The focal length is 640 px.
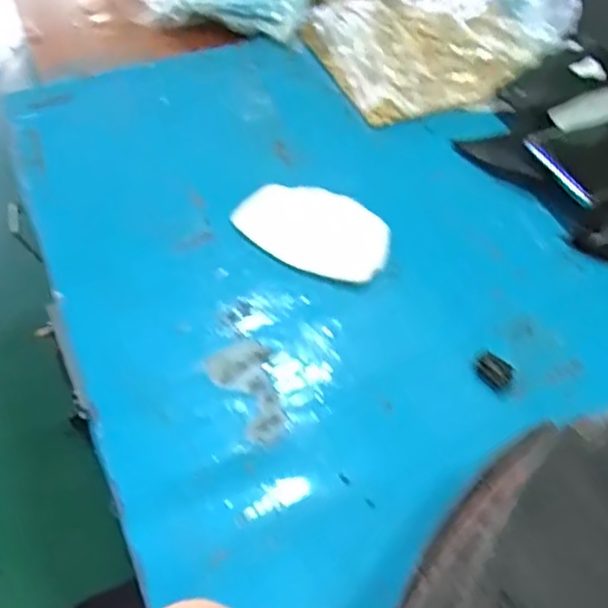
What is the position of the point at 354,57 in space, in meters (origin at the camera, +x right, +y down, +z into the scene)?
(0.042, -0.204, 0.534)

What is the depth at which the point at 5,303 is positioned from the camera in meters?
1.47

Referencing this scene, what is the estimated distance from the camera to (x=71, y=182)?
462 millimetres

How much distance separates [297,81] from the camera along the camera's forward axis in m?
0.54

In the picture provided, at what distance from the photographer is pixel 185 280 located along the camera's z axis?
1.317 feet

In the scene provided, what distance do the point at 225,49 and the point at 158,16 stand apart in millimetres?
87

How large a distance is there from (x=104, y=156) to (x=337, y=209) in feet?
0.60

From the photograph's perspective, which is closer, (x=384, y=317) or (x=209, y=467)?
(x=209, y=467)

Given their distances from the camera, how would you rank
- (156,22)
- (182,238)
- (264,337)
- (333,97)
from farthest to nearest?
1. (156,22)
2. (333,97)
3. (182,238)
4. (264,337)

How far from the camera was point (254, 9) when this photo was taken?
57.7cm

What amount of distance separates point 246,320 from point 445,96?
271mm

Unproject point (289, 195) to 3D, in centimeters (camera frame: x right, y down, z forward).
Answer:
(-0.9, -7.2, 43.1)

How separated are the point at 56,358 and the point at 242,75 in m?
1.06

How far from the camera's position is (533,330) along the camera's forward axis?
38.0cm

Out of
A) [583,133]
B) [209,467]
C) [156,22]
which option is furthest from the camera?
[156,22]

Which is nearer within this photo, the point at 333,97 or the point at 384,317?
the point at 384,317

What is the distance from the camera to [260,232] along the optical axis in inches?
16.35

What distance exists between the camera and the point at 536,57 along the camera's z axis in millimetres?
541

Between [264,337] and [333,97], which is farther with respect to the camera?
[333,97]

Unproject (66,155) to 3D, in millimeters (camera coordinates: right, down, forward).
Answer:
(-176, -110, 477)

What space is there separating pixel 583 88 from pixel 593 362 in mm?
247

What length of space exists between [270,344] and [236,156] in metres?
0.15

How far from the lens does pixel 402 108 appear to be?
510 mm
